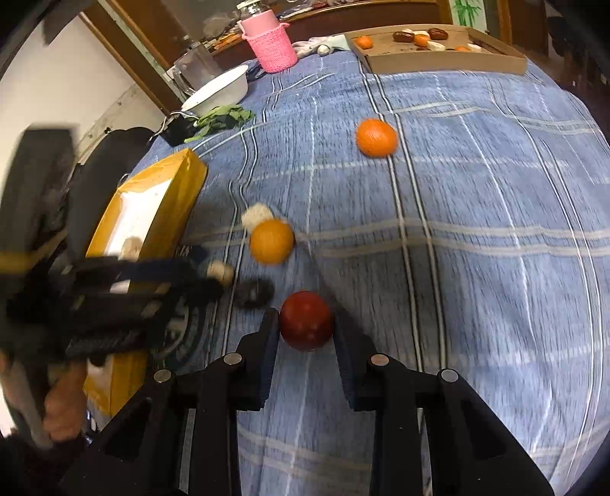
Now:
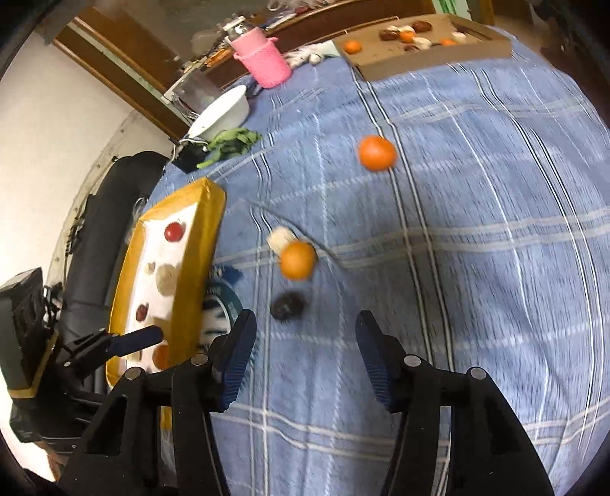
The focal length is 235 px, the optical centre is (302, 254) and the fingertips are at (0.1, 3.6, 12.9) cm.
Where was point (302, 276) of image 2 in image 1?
[275, 260]
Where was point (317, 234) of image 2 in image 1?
[298, 216]
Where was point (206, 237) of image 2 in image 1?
[178, 211]
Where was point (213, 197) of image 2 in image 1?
[193, 170]
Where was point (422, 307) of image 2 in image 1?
[414, 309]
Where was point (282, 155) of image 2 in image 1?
[273, 132]
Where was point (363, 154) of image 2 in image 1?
[361, 138]
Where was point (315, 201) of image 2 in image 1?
[301, 182]
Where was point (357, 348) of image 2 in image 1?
[333, 352]
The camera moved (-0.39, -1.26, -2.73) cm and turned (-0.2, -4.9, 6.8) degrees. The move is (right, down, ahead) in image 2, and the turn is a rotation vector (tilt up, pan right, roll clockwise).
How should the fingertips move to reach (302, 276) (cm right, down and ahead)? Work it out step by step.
In image 1: (275, 260)
Lens distortion: small
Without the rotation = (275, 260) rotated by (0.2, 4.9, -6.8) degrees = (296, 261)
Parallax in y = 261 - 276 = -15 px
Pixels from centre = 261 - 254 = 7 px
Depth = (focal length * move down - pixels from centre * move ahead) / parallax = (235 * (-1.26) - 7 * (-2.73)) / (-15) = (-296.1 - (-19.11)) / (-15) = -276.99 / (-15) = 18.5 cm
Right of the camera = (x - centre x) * depth / focal length = (302 - 302) * 18.5 / 235 = 0.0 cm
Down from the camera = (y - centre y) * depth / focal length = (276 - 254) * 18.5 / 235 = 1.7 cm
Offset = (right, down, depth) - fingertips = (0.0, 1.7, 18.5) - (0.1, 3.6, 12.9) = (-0.1, -1.9, 5.6) cm
Between the fingers? no
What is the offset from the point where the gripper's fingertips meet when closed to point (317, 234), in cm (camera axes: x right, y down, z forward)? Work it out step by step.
In image 1: (298, 216)
Lens distortion: small
Without the rotation = (298, 216) rotated by (0.2, 4.9, -6.8) degrees = (314, 215)
Parallax in y = 215 - 234 = -19 px
Pixels from centre = 215 - 254 = -39 px
Depth = (focal length * move down - pixels from centre * move ahead) / parallax = (235 * (-1.26) - (-39) * (-2.73)) / (-19) = (-296.1 - 106.47) / (-19) = -402.57 / (-19) = 21.2 cm
Right of the camera = (x - centre x) * depth / focal length = (317 - 302) * 21.2 / 235 = 1.4 cm
Down from the camera = (y - centre y) * depth / focal length = (234 - 254) * 21.2 / 235 = -1.8 cm
Offset = (right, down, depth) - fingertips = (1.4, -1.8, 21.2) - (0.1, 3.6, 12.9) = (1.3, -5.4, 8.3) cm
Between the fingers? no
